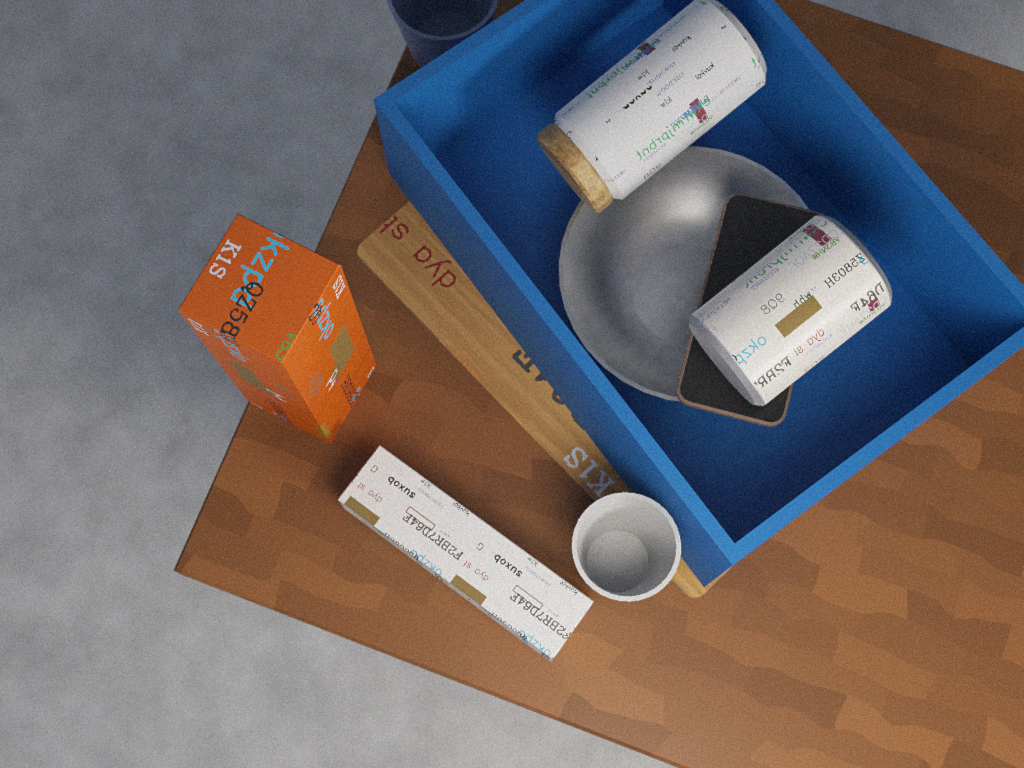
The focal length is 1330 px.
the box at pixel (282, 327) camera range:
74.7 centimetres
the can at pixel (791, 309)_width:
7.2 centimetres
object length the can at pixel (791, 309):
11.6 centimetres
